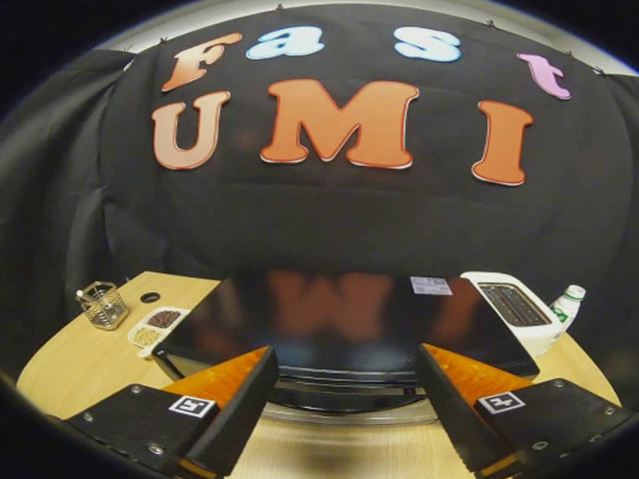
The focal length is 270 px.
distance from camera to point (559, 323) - 27.2 cm
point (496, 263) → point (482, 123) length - 47.5 cm
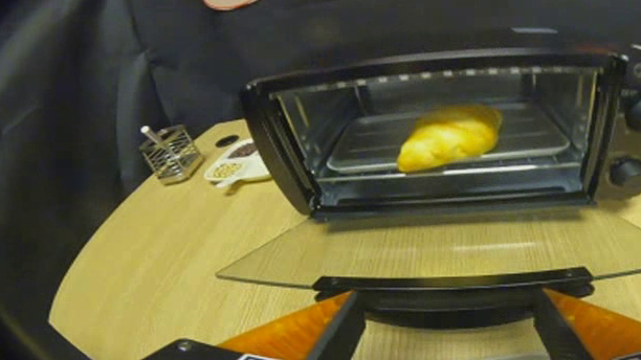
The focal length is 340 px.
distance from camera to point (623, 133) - 19.4 cm
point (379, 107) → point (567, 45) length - 29.9 cm
